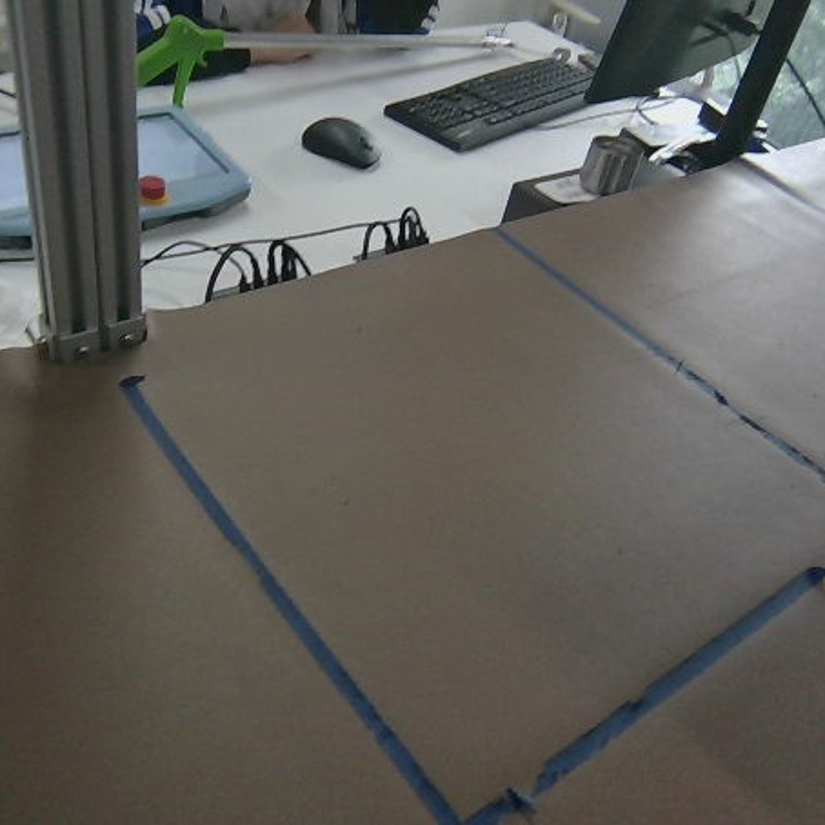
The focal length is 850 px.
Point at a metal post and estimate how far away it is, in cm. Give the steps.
Pixel: (75, 151)
Edge pixels: (25, 158), (136, 153)
Apparent size = √((136 - 25)² + (158 - 153)²) = 111 px
Real size ≈ 5.6 cm
Distance = focal length × real size / apparent size = 850 × 5.6 / 111 = 42.9 cm
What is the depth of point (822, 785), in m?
0.43
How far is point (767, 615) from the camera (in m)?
0.49
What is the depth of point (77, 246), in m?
0.46
